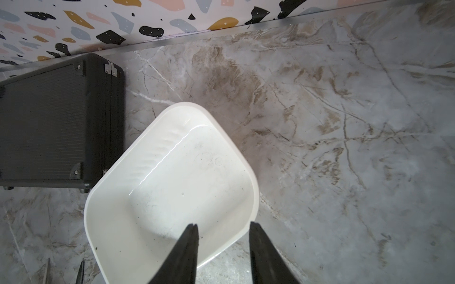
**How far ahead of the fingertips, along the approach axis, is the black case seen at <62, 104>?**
Something like 20.3cm.

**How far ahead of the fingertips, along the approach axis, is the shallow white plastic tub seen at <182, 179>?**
Something like 14.6cm.

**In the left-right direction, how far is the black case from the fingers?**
Probably 27.7cm to the left.

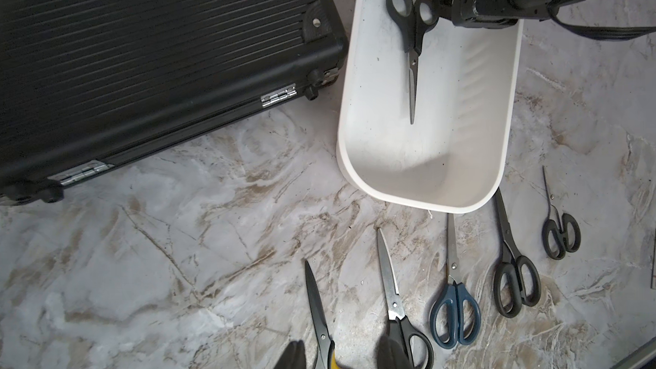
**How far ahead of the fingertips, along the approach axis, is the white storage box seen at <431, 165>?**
Something like 21.5cm.

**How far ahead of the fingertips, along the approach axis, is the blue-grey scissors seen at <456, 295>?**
Something like 15.4cm.

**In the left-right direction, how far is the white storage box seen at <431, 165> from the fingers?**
Probably 10.0cm to the right.

